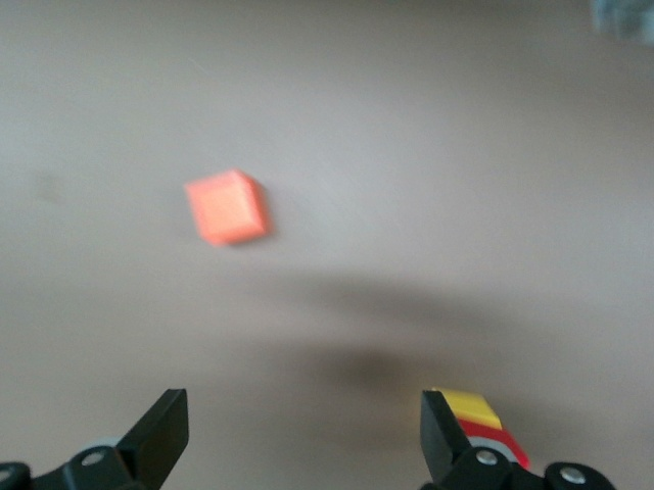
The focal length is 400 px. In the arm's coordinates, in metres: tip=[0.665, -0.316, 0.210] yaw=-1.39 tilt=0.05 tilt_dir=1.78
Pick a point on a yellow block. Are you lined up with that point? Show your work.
Yellow block: pixel (471, 407)
Where the gripper would land: (332, 293)
Gap right in the picture ≈ 0.123 m
Gap up in the picture ≈ -0.099 m
Picture right, in the arm's axes = (cos(yaw), sin(yaw)) = (cos(-1.39), sin(-1.39)) = (0.180, -0.984)
Picture up, in the arm's axes = (-sin(yaw), cos(yaw)) = (0.984, 0.180)
Move = gap right × picture right + gap up × picture up = 0.123 × (0.180, -0.984) + (-0.099) × (0.984, 0.180) = (-0.075, -0.139) m
Goal = tip + move = (0.665, -0.316) + (-0.075, -0.139) = (0.590, -0.455) m
Distance to move = √((-0.075)² + (-0.139)²) = 0.158 m
Lined up (within 0.02 m)? 0.158 ≥ 0.02, so no
